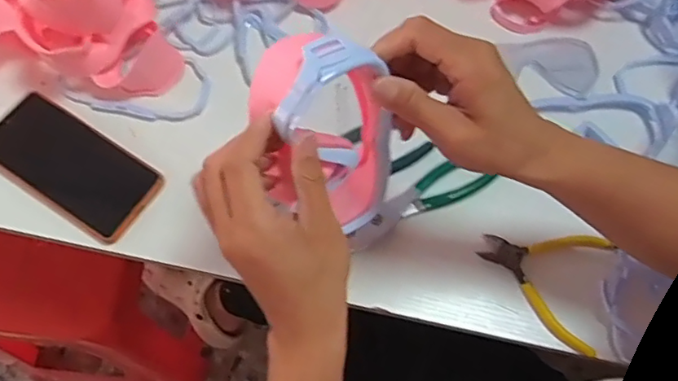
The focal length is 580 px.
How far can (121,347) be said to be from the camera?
2.794ft

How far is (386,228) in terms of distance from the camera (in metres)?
0.525

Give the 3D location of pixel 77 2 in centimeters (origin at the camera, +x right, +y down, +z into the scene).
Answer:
(-22.0, -15.8, 48.6)

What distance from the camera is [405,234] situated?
1.730ft

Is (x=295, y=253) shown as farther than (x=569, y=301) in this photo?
No

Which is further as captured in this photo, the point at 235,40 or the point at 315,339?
the point at 235,40

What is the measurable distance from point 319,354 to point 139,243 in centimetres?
24.1

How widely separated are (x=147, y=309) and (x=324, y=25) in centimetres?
83.6

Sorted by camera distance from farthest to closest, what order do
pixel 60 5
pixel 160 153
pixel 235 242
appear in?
pixel 160 153 → pixel 60 5 → pixel 235 242

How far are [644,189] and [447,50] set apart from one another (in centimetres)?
16.7

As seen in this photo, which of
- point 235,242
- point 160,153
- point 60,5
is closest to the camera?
point 235,242

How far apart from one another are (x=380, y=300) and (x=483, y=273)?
0.097 m

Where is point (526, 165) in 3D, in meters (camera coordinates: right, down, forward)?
(0.114, -0.015, 0.351)

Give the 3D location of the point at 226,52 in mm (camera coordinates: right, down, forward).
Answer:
(-115, -141, 589)

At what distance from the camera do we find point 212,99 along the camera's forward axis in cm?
57.0

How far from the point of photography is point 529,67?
1.962 ft

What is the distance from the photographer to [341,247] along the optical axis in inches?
12.85

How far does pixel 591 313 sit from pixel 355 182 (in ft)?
0.824

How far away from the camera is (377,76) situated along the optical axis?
0.340 metres

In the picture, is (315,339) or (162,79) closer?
(315,339)

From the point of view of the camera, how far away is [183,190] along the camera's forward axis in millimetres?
532

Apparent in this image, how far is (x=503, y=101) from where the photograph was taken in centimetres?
33.2

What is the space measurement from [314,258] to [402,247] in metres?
0.219
